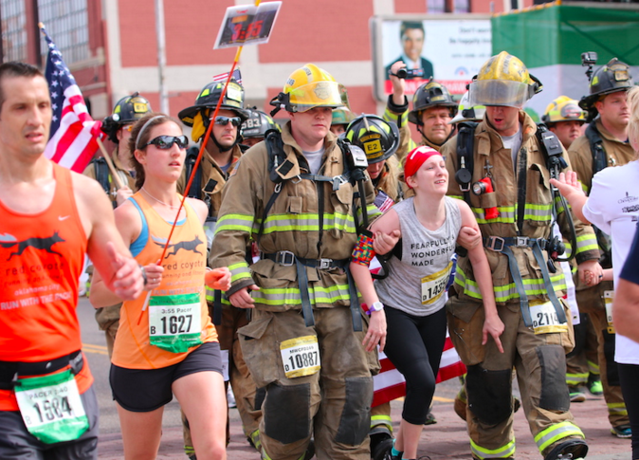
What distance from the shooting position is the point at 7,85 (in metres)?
6.23

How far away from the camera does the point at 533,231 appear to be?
11.2 metres

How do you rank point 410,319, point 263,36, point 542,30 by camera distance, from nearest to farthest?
point 263,36 → point 410,319 → point 542,30

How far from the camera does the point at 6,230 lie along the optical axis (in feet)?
20.3

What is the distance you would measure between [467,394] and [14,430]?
18.8 ft

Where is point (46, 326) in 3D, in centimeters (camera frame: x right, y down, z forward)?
(-103, 36, 629)

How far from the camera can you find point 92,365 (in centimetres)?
2084

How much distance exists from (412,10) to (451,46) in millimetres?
5186

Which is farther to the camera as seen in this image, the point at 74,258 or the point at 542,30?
the point at 542,30

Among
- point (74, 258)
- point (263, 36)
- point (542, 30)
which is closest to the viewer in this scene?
point (74, 258)

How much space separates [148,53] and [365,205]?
47.0m

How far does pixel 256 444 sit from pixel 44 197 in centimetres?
569

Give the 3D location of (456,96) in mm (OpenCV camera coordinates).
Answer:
(4667, -4554, 56875)

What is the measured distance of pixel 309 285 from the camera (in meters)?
10.1

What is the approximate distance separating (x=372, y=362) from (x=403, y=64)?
12.3ft

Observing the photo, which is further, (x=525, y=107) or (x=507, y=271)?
(x=525, y=107)

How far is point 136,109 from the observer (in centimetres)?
1446

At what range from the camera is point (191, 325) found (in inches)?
336

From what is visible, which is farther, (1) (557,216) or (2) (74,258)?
(1) (557,216)

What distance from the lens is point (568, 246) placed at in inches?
512

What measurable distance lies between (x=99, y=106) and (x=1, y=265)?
51.5 meters

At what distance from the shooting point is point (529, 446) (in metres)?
12.5

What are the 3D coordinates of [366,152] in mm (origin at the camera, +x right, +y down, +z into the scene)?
(350, -579, 12445)
